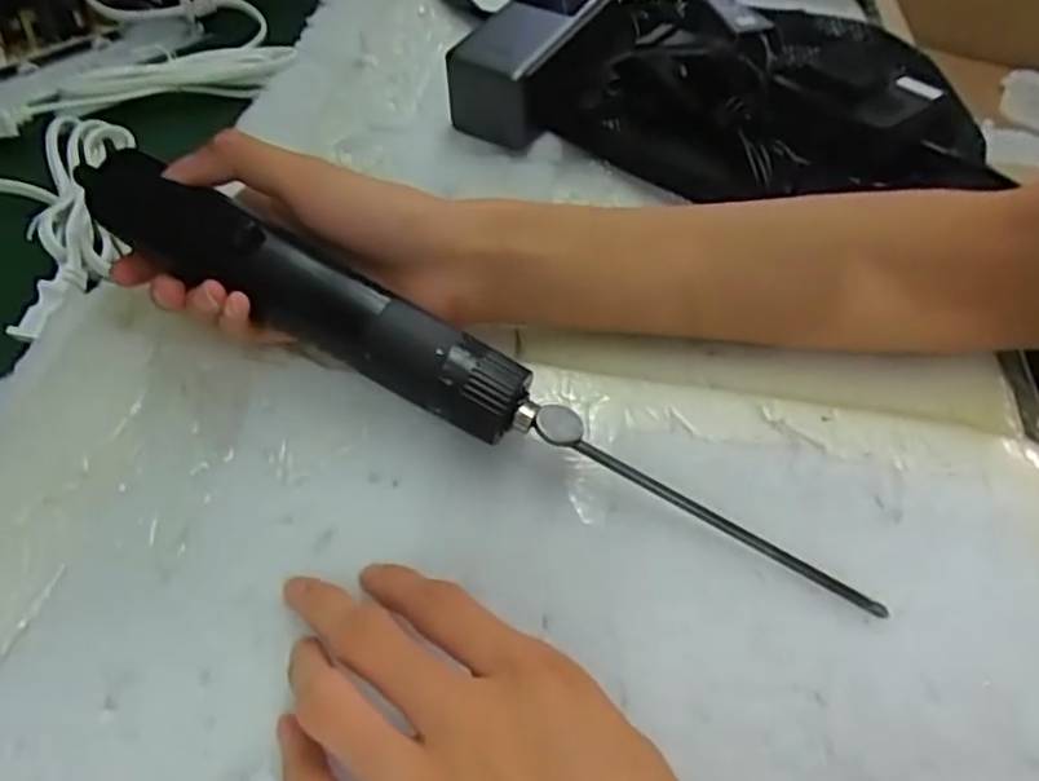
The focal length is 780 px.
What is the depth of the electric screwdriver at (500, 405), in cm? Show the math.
Edges: (85, 164), (876, 616)
Real span parallel to the image plane ≈ 35.7 cm
Apparent span = √((876 - 85)² + (616 - 164)²) = 911 px
Distance = focal length × real span / apparent span = 780 × 35.7 / 911 = 30.6 cm
